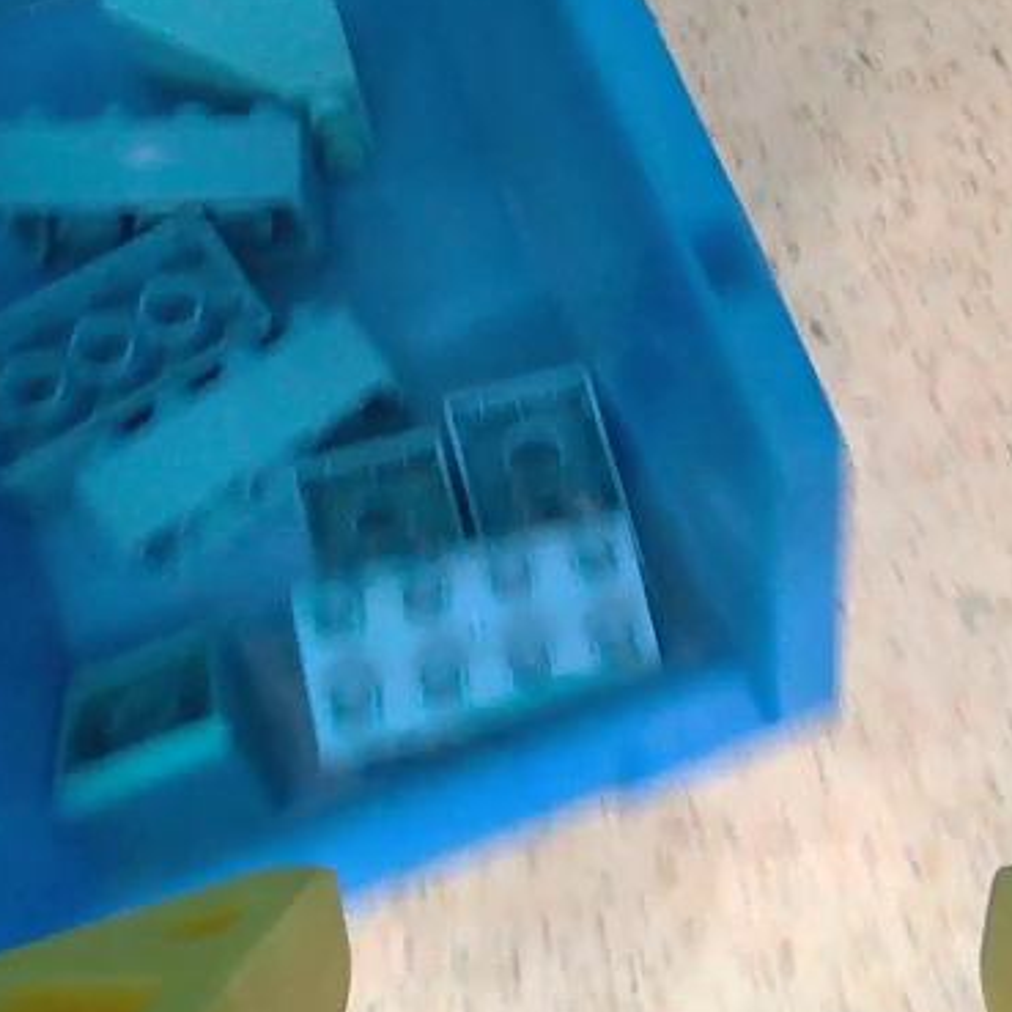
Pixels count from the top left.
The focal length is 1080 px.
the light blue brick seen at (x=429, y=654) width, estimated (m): 0.034
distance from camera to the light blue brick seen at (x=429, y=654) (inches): 7.6
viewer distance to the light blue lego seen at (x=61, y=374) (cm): 21.9
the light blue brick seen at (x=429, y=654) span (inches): 2.5
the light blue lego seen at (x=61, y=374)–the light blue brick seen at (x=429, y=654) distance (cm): 10.0
